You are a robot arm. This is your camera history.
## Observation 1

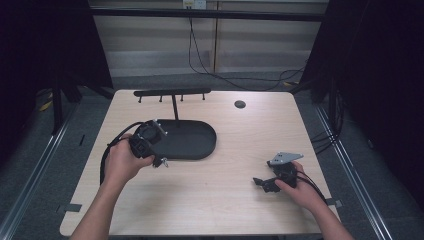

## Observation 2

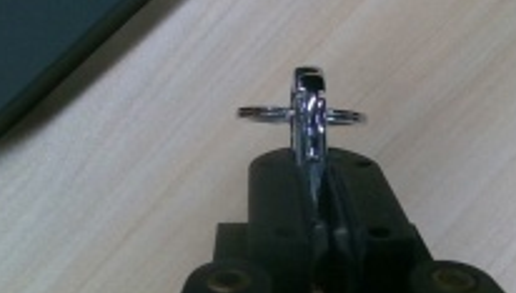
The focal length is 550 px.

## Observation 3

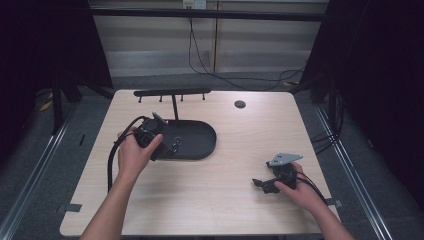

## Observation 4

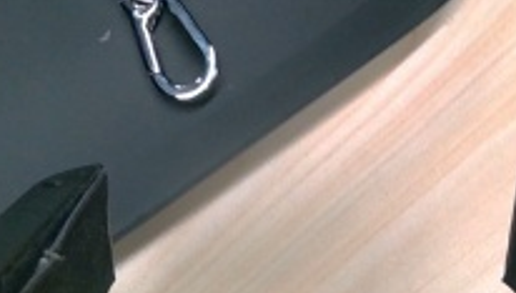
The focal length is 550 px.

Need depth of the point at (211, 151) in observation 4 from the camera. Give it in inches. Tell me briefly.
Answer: 7.2 in or so.
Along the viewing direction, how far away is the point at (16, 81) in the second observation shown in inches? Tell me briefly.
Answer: The depth is 7.2 in.
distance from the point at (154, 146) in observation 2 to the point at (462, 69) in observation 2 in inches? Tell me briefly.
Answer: It's about 4.6 in.
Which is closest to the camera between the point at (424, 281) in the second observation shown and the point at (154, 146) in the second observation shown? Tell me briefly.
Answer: The point at (424, 281) in the second observation shown sits closer.
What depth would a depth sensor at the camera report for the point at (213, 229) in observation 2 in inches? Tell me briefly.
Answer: 7.6 in or so.
